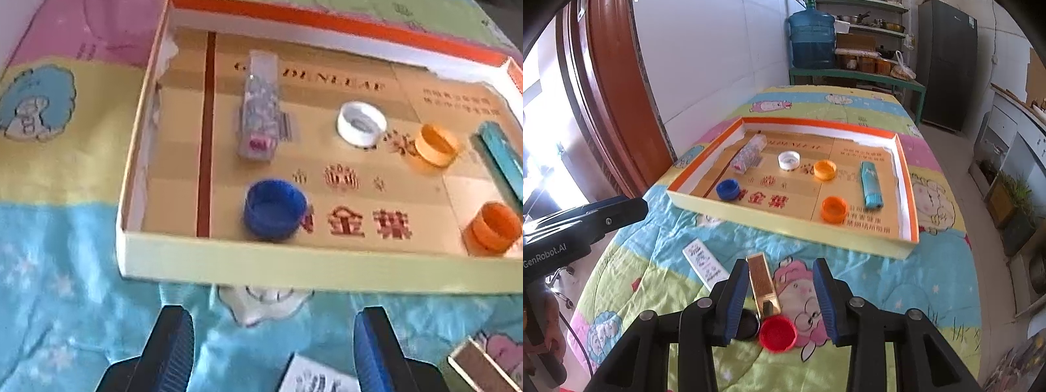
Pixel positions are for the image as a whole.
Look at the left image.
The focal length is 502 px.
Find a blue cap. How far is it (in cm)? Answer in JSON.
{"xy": [274, 207], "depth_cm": 24.9}
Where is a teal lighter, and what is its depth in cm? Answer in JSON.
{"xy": [511, 167], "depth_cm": 32.0}
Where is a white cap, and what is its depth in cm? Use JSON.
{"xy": [362, 124], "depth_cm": 32.0}
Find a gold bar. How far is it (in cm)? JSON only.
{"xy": [497, 389], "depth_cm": 19.4}
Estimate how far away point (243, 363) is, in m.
0.197
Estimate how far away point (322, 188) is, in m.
0.277
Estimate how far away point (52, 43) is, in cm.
32.8
